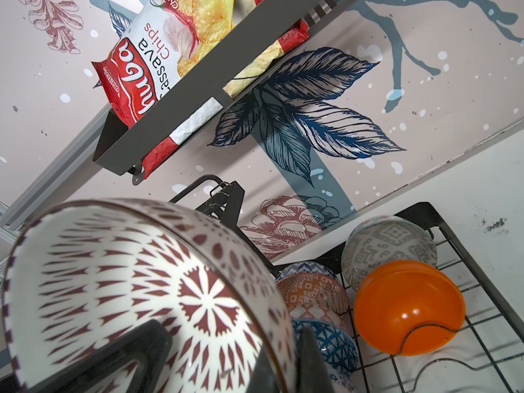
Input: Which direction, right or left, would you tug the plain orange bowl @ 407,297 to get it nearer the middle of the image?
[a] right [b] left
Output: [b]
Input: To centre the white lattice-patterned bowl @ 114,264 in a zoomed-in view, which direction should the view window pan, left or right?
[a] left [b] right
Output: [a]
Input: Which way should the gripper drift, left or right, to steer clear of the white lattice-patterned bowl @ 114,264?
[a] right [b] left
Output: [a]
